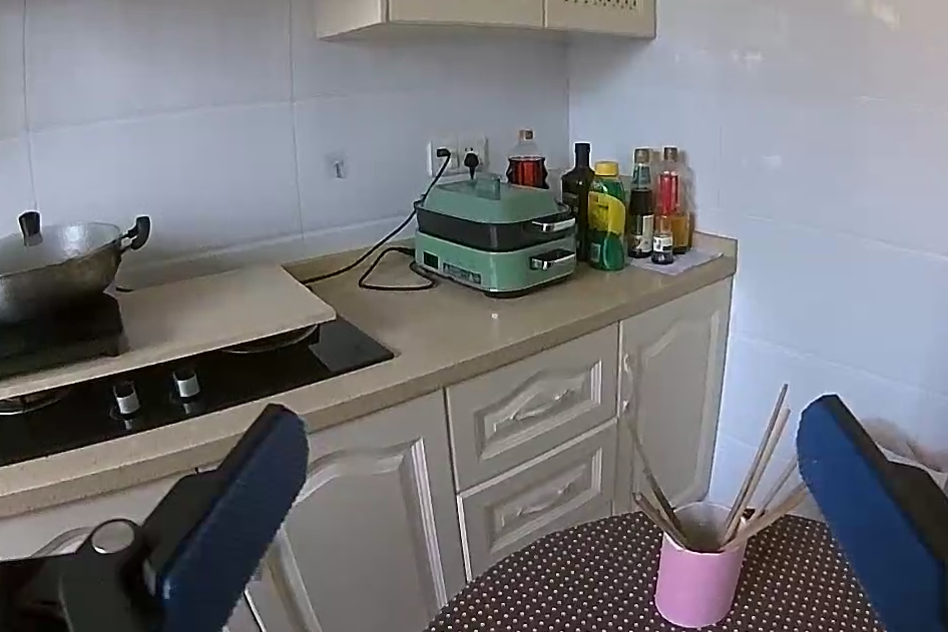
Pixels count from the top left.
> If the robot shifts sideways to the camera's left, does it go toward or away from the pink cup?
away from
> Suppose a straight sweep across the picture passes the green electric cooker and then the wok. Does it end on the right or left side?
left
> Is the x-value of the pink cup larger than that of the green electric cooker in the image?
yes
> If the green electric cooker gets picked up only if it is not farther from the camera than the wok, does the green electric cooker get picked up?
no
